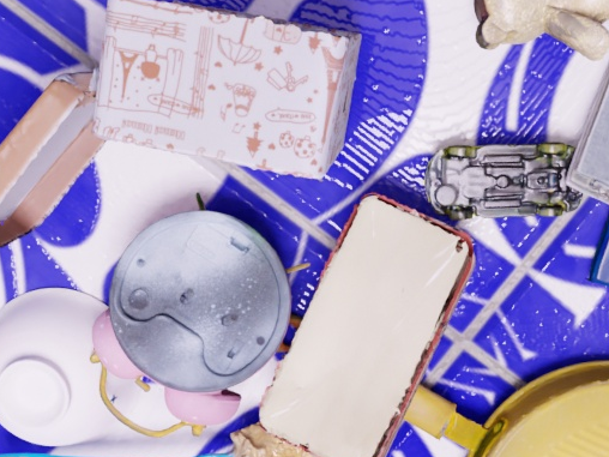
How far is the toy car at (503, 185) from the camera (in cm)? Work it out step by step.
Edges: (427, 197), (580, 192)
Real span ≈ 10.0 cm
Span in the image = √((580 − 427)² + (197 − 192)²) = 153 px
Focal length ≈ 1100 px
Depth = focal length × real span / span in the image = 1100 × 10.0 / 153 = 71.9 cm
